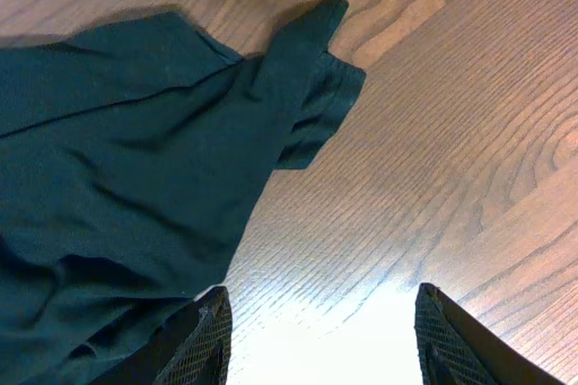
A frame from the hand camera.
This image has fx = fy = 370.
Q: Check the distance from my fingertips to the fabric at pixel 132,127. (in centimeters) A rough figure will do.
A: Looks like 28 cm.
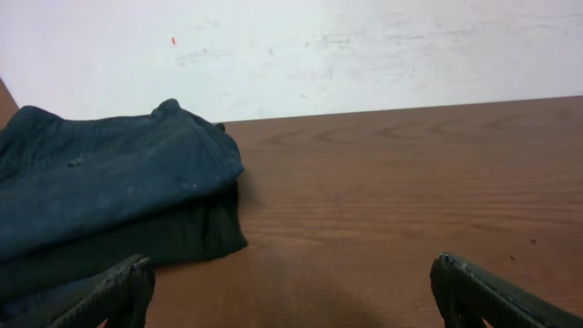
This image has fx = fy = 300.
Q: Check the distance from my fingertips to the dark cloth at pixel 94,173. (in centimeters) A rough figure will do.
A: Looks like 26 cm.
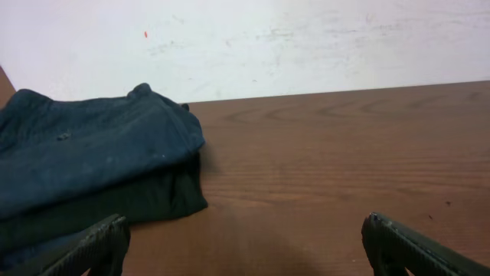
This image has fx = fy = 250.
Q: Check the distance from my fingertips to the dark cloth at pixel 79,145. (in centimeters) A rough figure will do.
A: Looks like 26 cm.
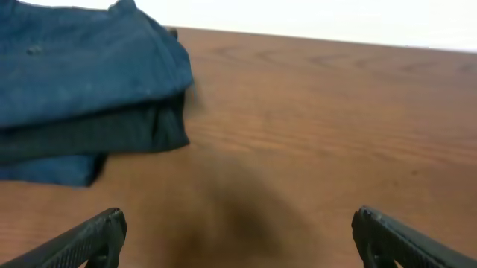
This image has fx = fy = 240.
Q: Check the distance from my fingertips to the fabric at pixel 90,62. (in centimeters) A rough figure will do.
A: Looks like 24 cm.
